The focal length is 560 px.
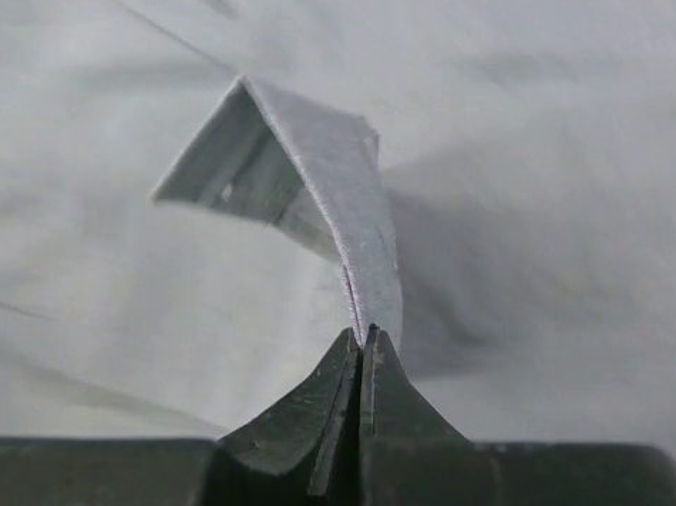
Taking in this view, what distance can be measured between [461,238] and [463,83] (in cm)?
9.1

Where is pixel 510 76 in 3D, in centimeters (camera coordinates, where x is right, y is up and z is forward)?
(9.7, 10.0, 31.2)

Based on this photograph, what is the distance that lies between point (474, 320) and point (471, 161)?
0.088m

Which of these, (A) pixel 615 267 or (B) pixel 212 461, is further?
(A) pixel 615 267

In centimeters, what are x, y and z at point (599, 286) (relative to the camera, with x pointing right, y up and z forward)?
(13.5, -1.7, 27.8)

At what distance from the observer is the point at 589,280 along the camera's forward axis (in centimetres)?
27.9

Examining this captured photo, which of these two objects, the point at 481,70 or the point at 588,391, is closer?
the point at 588,391

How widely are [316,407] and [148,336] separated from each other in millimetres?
247

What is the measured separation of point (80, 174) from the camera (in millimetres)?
354

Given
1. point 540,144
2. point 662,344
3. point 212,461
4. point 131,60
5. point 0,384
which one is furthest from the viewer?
point 131,60

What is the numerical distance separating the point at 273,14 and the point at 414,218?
15.4cm

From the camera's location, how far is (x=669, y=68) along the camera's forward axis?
0.964ft

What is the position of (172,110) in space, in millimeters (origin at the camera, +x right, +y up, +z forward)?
(-98, 86, 347)

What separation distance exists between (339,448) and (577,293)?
23.8 cm

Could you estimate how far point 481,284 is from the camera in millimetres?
290

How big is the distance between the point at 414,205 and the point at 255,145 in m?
0.120

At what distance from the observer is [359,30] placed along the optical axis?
336 mm

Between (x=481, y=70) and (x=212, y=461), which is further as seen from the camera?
(x=481, y=70)

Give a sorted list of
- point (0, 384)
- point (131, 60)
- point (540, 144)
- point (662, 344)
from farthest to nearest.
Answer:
point (131, 60) → point (0, 384) → point (540, 144) → point (662, 344)

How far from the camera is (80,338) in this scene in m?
0.324

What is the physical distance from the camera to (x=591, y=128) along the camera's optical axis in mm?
296

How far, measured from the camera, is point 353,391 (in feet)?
0.329

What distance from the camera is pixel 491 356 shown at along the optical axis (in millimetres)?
281
